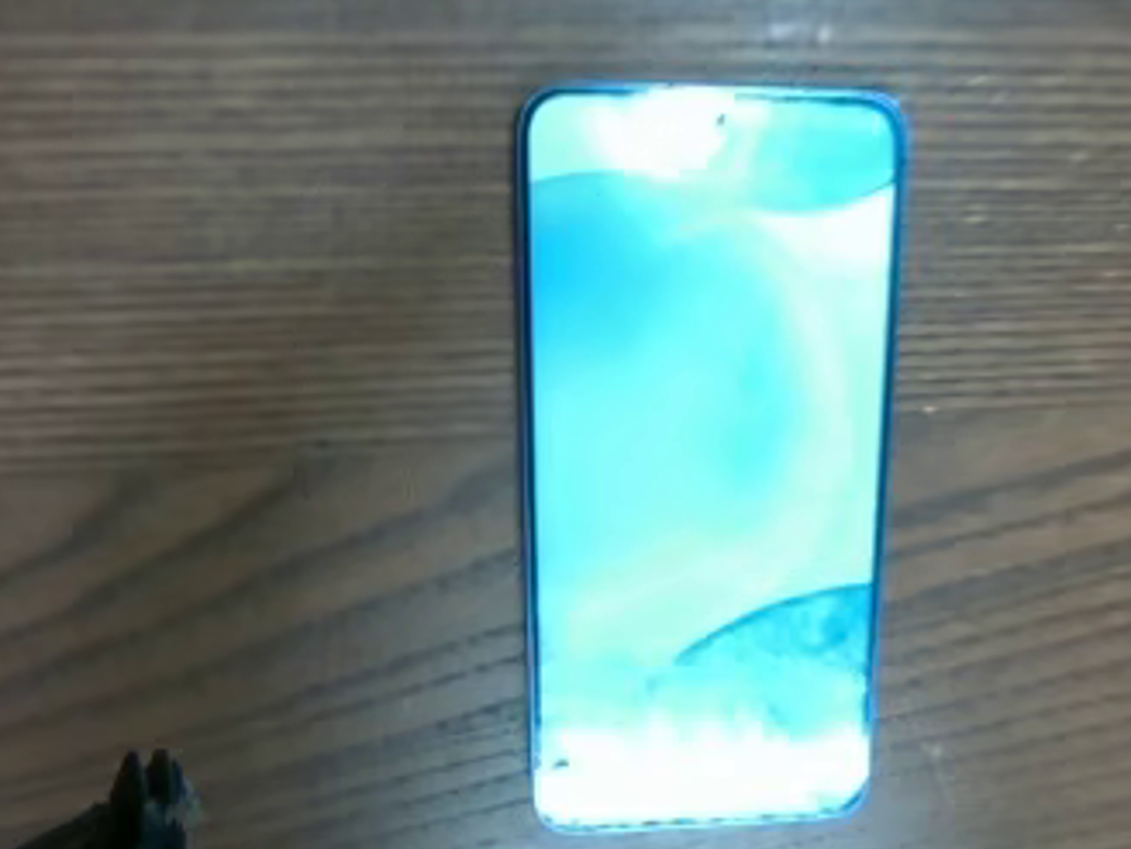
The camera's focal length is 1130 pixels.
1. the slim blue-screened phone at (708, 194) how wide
Roughly 7.5 cm.
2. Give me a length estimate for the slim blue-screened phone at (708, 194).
Roughly 15.7 cm.
